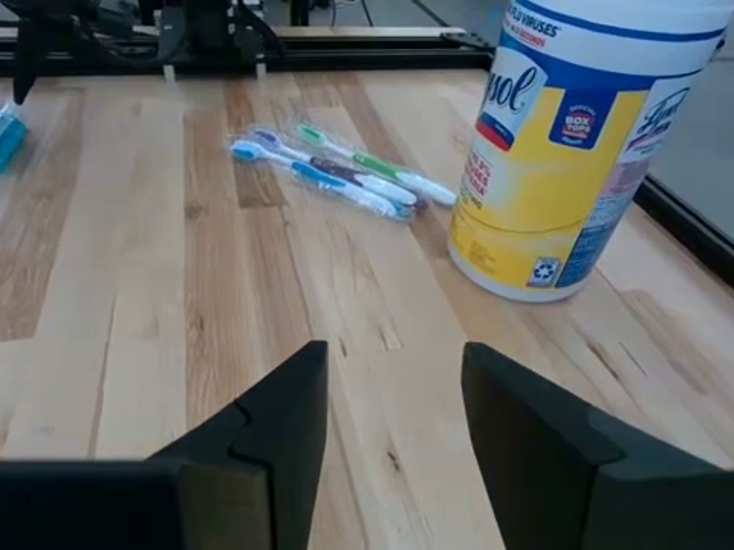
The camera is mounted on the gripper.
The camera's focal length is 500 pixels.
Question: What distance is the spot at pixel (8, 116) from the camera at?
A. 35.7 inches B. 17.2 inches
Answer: B

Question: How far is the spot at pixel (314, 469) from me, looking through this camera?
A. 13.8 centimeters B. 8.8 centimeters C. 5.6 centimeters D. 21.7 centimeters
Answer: B

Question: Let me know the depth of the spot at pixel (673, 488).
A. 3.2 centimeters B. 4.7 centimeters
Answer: B

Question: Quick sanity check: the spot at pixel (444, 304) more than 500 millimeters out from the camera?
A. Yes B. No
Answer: B

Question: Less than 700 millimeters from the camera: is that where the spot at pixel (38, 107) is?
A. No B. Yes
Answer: B

